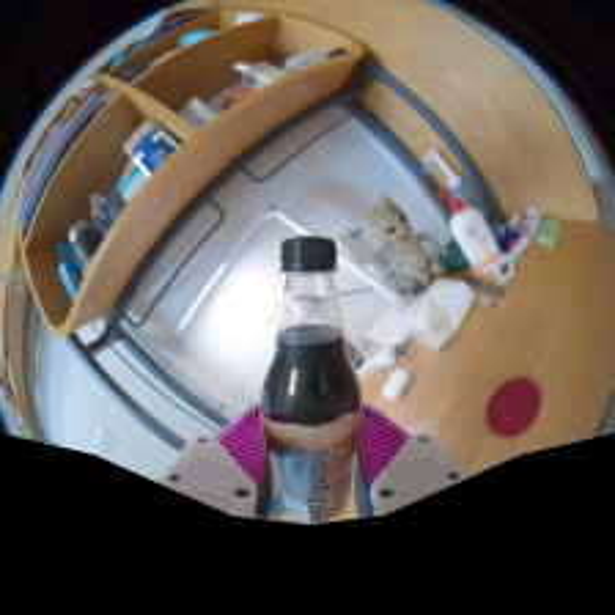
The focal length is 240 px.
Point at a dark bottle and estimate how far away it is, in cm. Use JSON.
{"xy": [311, 402], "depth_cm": 9.4}
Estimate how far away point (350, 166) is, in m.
0.542
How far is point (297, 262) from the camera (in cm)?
9.5
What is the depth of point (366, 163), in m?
0.548
